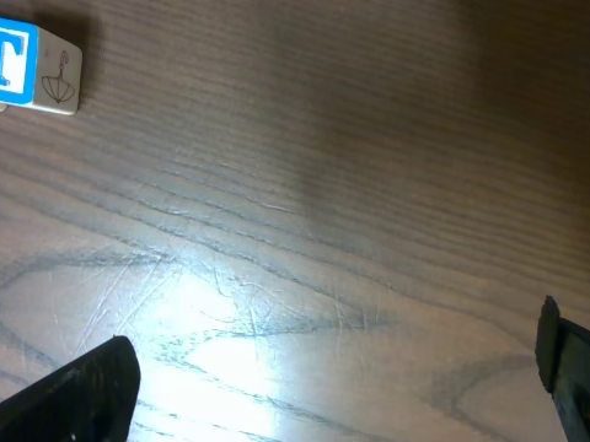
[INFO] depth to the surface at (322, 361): 20.1 cm
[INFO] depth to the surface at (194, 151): 18.9 cm
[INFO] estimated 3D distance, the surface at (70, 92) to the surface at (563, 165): 23.1 cm
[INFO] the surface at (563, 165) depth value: 18.3 cm
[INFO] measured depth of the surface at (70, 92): 18.2 cm
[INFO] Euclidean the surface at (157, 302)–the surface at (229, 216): 5.5 cm
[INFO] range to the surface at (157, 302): 20.0 cm
